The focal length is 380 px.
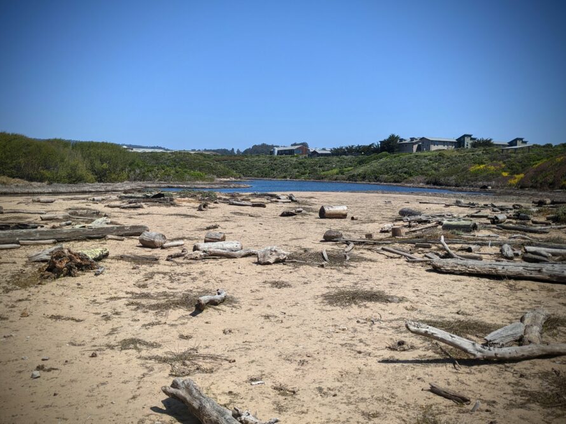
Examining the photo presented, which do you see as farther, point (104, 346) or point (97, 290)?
point (97, 290)

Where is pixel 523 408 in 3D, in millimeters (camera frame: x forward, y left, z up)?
(3737, -2341, -1916)

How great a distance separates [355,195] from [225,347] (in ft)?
102

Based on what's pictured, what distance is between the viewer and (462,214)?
1865cm

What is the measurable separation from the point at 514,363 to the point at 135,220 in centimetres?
1378

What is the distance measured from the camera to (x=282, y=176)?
79519 millimetres

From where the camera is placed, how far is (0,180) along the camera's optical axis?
3015 centimetres

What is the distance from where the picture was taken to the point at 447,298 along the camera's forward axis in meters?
7.02

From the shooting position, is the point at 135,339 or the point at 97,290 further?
the point at 97,290

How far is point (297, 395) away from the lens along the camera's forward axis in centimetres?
401

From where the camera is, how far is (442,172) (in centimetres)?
5374

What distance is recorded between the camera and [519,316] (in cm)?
614

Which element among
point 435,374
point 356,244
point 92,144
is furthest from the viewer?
point 92,144

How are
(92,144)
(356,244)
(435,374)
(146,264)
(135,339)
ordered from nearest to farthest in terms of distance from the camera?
(435,374) → (135,339) → (146,264) → (356,244) → (92,144)

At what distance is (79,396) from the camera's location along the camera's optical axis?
12.6 feet

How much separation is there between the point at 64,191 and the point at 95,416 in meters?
30.4

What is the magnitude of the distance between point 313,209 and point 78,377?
18.0m

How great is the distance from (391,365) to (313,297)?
2619 millimetres

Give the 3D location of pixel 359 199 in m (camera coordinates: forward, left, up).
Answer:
(29.86, -6.02, 0.97)

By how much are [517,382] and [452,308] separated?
233 cm

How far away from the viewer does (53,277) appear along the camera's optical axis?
750 centimetres

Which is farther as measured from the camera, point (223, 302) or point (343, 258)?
point (343, 258)

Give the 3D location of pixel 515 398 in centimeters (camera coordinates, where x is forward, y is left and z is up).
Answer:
(389, -236, -190)
